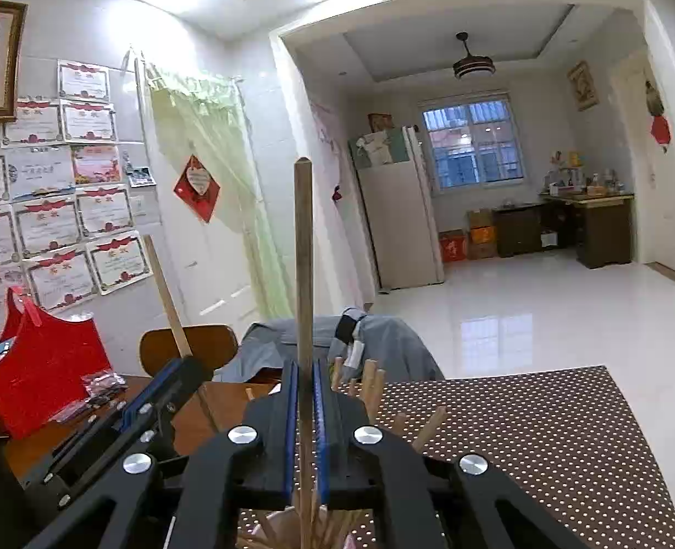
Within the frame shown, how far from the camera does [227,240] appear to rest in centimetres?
195.9

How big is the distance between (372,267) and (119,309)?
2.586 meters

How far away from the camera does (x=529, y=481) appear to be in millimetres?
289

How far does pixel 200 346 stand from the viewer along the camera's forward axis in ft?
3.081

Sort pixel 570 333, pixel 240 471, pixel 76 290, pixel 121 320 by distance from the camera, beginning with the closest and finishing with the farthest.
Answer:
pixel 240 471
pixel 76 290
pixel 121 320
pixel 570 333

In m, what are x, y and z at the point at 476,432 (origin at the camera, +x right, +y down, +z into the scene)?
(0.195, 0.211, 0.404)

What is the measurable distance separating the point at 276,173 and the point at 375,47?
1733 mm

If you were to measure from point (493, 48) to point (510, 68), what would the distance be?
19.51 inches

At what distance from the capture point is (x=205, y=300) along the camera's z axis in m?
1.680

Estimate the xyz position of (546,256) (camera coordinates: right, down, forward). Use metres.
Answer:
(2.335, -0.218, 3.302)

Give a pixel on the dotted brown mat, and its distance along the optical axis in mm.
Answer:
(551, 467), 294 mm

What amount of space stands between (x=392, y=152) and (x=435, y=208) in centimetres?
97.3

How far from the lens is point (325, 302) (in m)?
2.364

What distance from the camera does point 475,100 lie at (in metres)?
3.401

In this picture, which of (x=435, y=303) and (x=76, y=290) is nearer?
(x=76, y=290)

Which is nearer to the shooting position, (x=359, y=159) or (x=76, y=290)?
(x=76, y=290)

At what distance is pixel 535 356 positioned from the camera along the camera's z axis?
5.365 feet

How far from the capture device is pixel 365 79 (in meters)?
3.383
